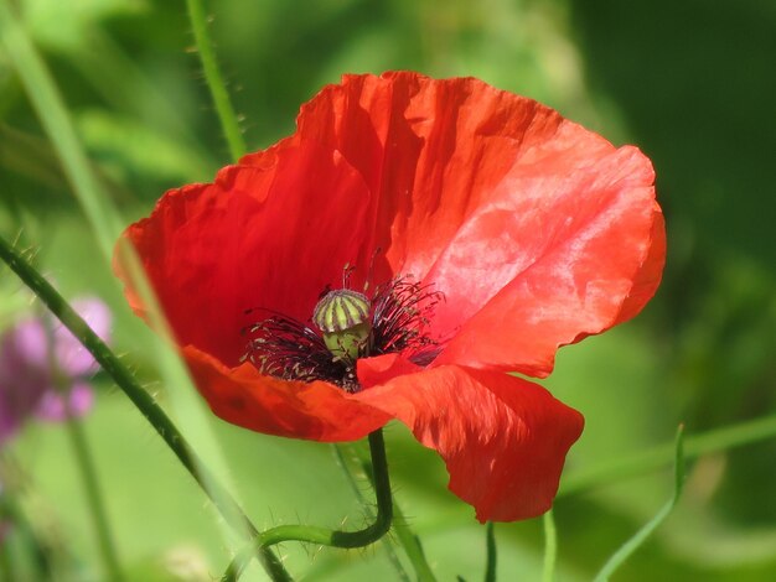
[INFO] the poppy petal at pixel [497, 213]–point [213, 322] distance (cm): 4.4
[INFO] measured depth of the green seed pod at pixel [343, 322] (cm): 29.2
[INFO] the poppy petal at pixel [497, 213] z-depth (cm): 29.9
